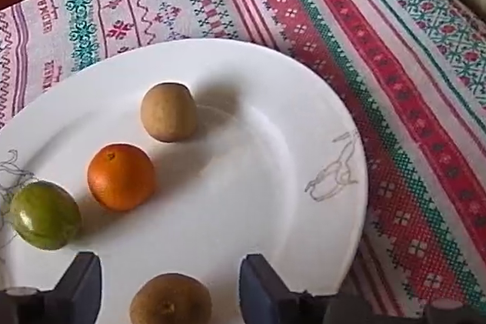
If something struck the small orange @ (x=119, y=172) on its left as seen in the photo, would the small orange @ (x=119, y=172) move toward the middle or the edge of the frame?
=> The middle
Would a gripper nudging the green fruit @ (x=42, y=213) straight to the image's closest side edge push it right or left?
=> Left
